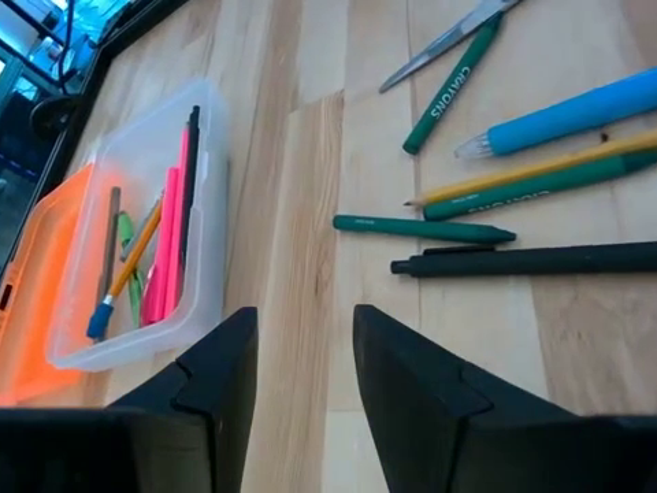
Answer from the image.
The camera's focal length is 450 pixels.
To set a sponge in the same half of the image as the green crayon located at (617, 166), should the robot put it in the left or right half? right
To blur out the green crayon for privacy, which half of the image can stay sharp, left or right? left
